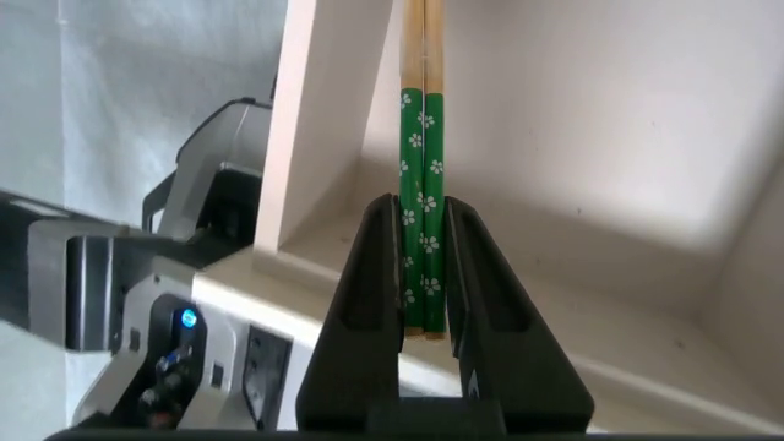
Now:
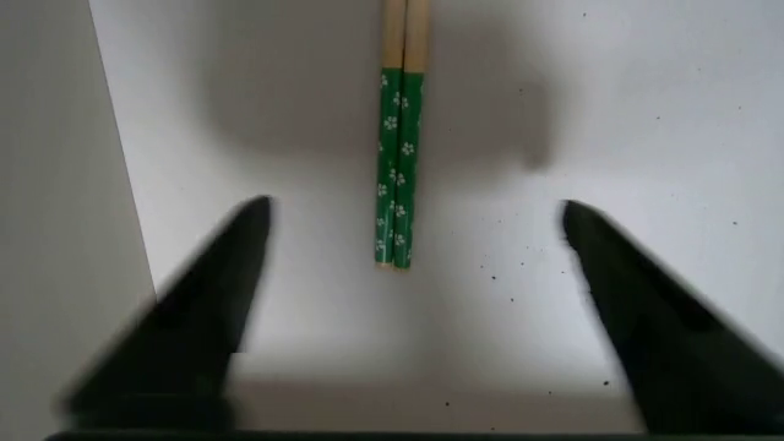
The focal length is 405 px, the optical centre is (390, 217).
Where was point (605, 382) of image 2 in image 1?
[577, 209]
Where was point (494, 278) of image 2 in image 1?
[528, 131]
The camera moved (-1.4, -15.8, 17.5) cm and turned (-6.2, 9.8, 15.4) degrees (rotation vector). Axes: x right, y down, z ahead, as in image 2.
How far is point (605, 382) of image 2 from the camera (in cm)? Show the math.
Same point in image 1: (577, 209)
Lens distortion: small
Corrected for the turn = (577, 209) rotated by (6.2, -9.8, -15.4) degrees = (487, 129)
Disparity in y = 129 - 382 = -253 px
Pixels from centre = 129 - 217 = -88 px
Depth = (focal length * move down - pixels from centre * move ahead) / disparity = (405 * (-15.8) - (-88) * 17.5) / (-253) = (-6399 - (-1540)) / (-253) = -4859 / (-253) = 19.2 cm
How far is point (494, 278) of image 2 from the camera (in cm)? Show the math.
Same point in image 1: (528, 131)
Lens distortion: small
Corrected for the turn = (528, 131) rotated by (6.2, -9.8, -15.4) degrees = (425, 64)
Disparity in y = 64 - 278 = -214 px
Pixels from centre = 64 - 217 = -153 px
Depth = (focal length * move down - pixels from centre * move ahead) / disparity = (405 * (-15.8) - (-153) * 17.5) / (-214) = (-6399 - (-2677.5)) / (-214) = -3721.5 / (-214) = 17.4 cm
